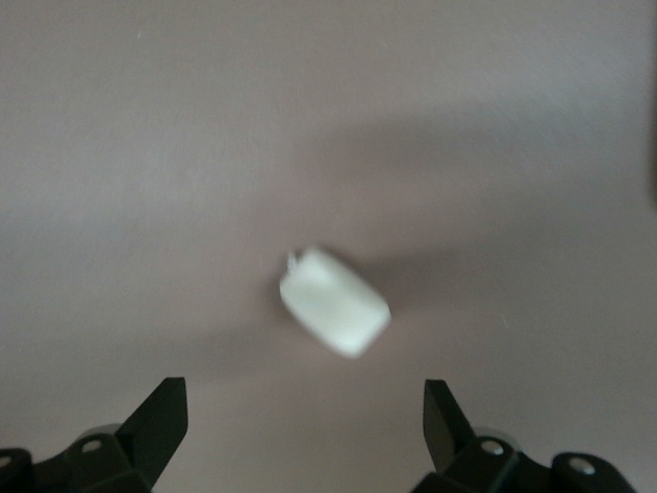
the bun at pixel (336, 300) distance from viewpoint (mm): 232
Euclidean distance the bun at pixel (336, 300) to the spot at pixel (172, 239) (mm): 110
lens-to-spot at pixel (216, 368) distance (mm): 270
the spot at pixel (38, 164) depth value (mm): 239
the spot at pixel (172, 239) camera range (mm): 251
